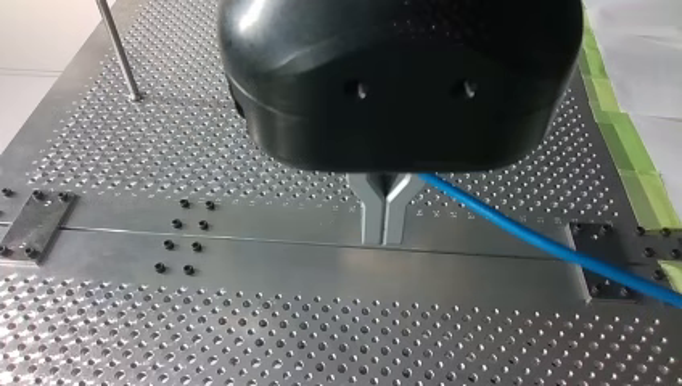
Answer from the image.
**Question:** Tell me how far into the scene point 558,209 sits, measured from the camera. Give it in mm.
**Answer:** About 582 mm from the camera.

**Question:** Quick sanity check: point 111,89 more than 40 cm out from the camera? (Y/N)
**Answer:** Y.

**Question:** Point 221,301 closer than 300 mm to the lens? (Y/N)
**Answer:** N.

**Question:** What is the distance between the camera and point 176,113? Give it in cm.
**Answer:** 68.4 cm from the camera.

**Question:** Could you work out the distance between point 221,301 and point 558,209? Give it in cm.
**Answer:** ~40.0 cm

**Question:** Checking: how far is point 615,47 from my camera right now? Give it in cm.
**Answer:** Depth: 82.1 cm.

